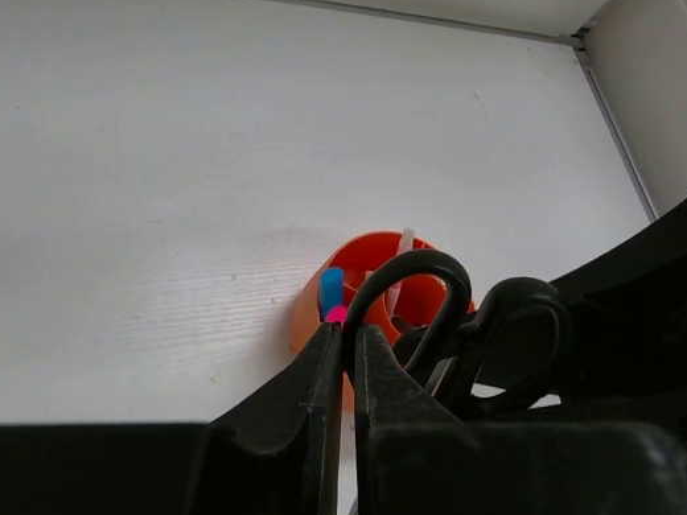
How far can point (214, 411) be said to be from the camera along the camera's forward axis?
1.389ft

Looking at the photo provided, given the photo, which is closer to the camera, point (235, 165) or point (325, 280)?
point (325, 280)

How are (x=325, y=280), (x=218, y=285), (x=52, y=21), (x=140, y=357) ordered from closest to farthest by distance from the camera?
(x=325, y=280), (x=140, y=357), (x=218, y=285), (x=52, y=21)

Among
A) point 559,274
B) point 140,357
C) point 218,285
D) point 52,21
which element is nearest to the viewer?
point 140,357

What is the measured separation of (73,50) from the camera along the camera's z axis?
496 mm

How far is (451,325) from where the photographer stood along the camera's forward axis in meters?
0.140

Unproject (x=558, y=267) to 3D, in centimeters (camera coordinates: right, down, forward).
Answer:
(27.6, 1.3, 64.8)

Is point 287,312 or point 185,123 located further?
point 185,123

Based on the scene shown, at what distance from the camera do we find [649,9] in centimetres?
81.2

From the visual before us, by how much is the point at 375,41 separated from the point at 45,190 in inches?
16.87

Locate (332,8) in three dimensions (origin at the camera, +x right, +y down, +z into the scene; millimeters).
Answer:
(-13, -312, 658)

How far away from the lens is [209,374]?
432mm

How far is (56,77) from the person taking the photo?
48.0cm

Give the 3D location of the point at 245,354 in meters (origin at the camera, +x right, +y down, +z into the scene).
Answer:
(-0.085, 0.084, 0.451)

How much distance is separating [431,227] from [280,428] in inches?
20.77

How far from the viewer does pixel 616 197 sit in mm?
755

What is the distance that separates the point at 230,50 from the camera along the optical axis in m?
0.569

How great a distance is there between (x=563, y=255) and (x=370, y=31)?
383 millimetres

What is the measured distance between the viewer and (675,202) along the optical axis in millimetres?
806

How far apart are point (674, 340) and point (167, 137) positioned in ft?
1.496

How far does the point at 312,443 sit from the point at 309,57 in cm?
59.9

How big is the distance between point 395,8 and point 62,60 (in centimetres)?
42.6

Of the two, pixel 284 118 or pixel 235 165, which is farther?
pixel 284 118
